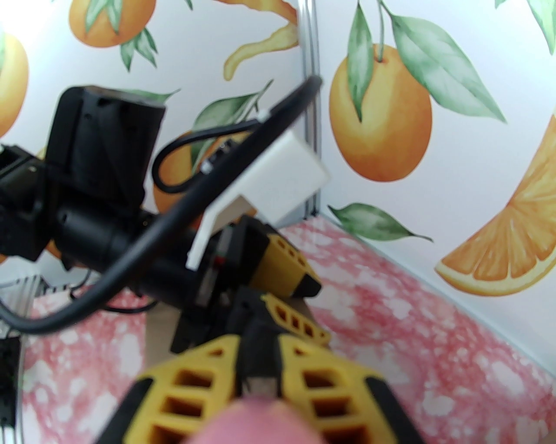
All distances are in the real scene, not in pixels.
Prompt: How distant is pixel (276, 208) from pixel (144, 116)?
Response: 3.4 in

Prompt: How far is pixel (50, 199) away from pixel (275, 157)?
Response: 5.7 in

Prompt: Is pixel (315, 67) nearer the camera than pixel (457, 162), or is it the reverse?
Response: pixel (457, 162)

